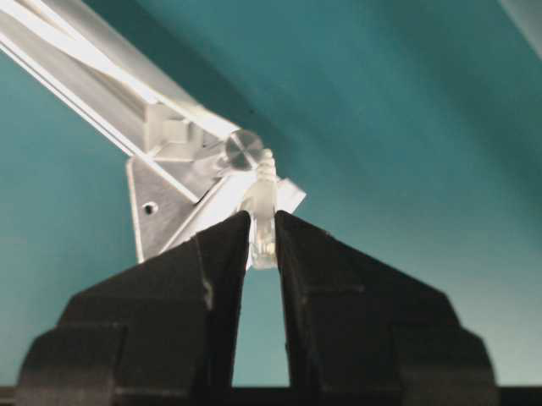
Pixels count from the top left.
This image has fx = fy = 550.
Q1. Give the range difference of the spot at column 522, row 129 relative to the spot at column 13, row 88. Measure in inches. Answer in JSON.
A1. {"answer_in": 2.2}

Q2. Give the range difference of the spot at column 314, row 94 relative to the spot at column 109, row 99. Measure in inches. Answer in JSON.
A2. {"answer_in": 1.8}

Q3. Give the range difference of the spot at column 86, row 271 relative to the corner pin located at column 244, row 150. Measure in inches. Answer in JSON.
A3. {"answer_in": 1.9}

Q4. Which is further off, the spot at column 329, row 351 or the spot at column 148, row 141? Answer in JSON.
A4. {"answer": "spot at column 148, row 141"}

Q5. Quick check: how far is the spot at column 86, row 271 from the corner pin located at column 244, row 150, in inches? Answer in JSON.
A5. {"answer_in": 3.6}

